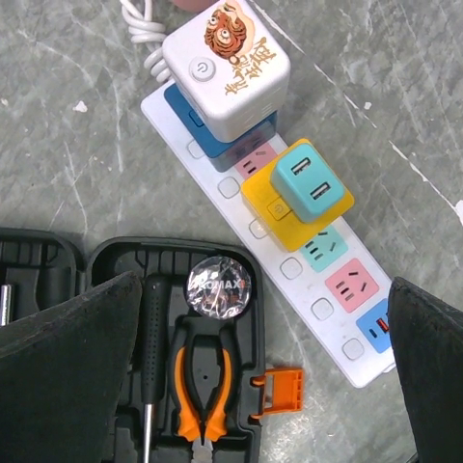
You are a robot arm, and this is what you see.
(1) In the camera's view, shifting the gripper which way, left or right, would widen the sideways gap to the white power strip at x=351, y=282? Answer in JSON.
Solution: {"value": "left"}
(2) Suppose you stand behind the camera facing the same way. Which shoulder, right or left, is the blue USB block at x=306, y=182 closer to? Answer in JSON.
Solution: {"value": "right"}
